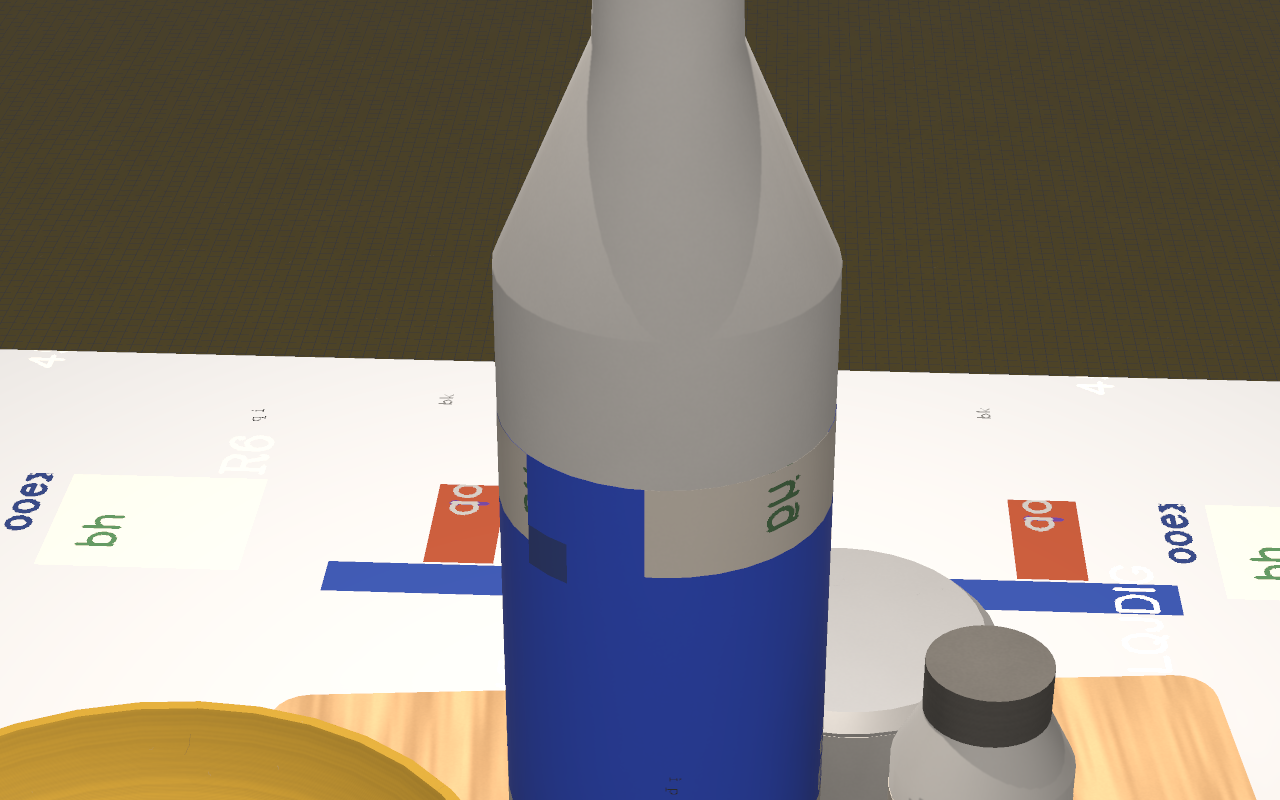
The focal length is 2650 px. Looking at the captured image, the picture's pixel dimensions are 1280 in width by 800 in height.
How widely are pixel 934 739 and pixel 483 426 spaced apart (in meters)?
0.30

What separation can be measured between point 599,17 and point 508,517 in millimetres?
118

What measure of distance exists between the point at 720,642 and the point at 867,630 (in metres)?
0.14

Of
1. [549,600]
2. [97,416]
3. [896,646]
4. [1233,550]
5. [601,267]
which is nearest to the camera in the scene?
[601,267]

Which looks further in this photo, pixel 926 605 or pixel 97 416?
pixel 97 416

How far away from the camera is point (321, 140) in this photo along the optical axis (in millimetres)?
3051

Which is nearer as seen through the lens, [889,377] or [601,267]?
[601,267]

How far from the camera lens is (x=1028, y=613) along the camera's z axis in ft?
2.57

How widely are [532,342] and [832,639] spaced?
188 mm

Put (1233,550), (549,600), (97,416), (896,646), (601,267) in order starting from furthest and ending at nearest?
(97,416) → (1233,550) → (896,646) → (549,600) → (601,267)

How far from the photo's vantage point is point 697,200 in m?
0.54

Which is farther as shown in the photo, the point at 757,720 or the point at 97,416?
the point at 97,416

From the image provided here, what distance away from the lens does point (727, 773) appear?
601mm

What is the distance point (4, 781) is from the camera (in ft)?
2.18

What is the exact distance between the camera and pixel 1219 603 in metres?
0.79

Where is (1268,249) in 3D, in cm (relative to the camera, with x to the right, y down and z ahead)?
(66.7, -16.0, 281.0)

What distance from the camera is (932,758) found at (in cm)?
61.0

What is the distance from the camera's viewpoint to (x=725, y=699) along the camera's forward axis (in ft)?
1.94

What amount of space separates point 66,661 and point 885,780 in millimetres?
242

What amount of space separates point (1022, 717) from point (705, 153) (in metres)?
0.16

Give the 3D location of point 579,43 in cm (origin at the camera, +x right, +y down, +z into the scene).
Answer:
(-7.5, -44.4, 330.0)

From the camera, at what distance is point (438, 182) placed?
295.4 centimetres

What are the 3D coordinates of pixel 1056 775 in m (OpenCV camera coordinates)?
(0.096, 0.087, 0.611)
